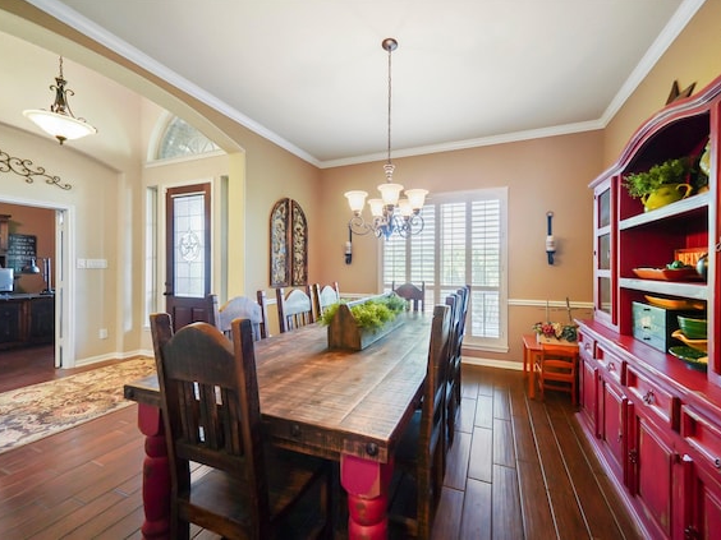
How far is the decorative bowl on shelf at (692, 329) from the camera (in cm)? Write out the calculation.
Opposite edges: (678, 327), (707, 327)
True span ≈ 13.9 cm
Span in the image = 707 - 678 = 29 px
Focal length ≈ 280 px
Distance = focal length · true span / span in the image = 280 · 13.9 / 29 = 134.2 cm
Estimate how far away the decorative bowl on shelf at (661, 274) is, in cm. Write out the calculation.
Opposite edges: (634, 274), (698, 274)
True span ≈ 32.9 cm
Span in the image = 698 - 634 = 64 px
Distance = focal length · true span / span in the image = 280 · 32.9 / 64 = 143.9 cm
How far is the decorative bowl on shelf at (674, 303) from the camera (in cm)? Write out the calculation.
Opposite edges: (645, 300), (705, 307)
True span ≈ 31.6 cm
Span in the image = √((705 - 645)² + (307 - 300)²) = 60 px
Distance = focal length · true span / span in the image = 280 · 31.6 / 60 = 147.5 cm
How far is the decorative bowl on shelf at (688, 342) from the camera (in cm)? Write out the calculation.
Opposite edges: (671, 334), (707, 347)
True span ≈ 18.3 cm
Span in the image = √((707 - 671)² + (347 - 334)²) = 38 px
Distance = focal length · true span / span in the image = 280 · 18.3 / 38 = 134.8 cm
